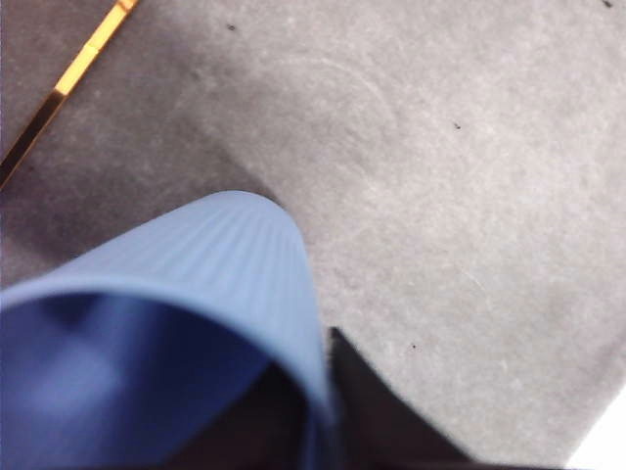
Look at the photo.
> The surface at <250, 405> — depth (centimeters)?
Depth: 8 centimeters.
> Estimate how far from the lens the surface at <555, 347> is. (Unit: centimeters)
Approximately 22 centimeters.
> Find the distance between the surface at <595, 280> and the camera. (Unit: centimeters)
Depth: 22 centimeters.
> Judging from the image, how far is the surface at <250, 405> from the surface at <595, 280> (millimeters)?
About 199 millimeters apart.
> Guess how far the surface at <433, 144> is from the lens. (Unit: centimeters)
Looks like 20 centimeters.
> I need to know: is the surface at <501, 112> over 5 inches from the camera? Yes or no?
Yes
